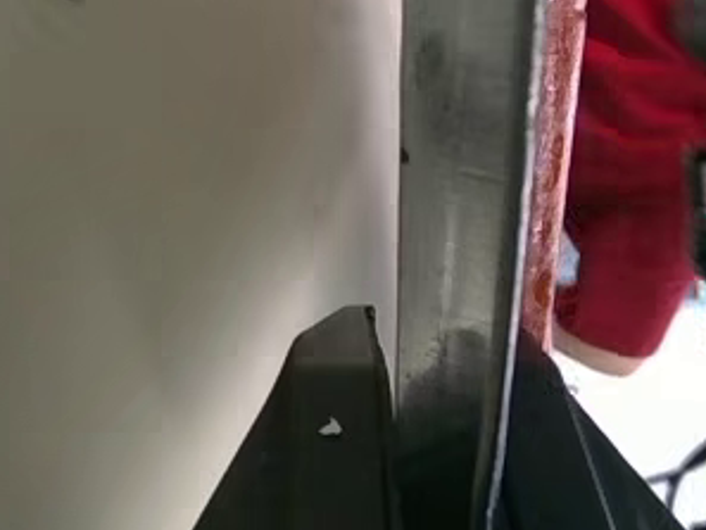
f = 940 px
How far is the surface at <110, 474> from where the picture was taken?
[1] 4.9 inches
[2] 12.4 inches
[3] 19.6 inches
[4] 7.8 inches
[1]
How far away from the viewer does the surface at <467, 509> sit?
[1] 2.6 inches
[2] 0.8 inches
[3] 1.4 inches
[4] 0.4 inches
[1]
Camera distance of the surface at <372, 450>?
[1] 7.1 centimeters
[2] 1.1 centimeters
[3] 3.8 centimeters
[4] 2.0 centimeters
[1]
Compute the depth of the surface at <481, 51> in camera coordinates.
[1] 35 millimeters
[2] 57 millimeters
[2]
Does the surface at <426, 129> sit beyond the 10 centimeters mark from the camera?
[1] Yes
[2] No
[2]
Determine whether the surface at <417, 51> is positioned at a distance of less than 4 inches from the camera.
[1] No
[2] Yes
[2]
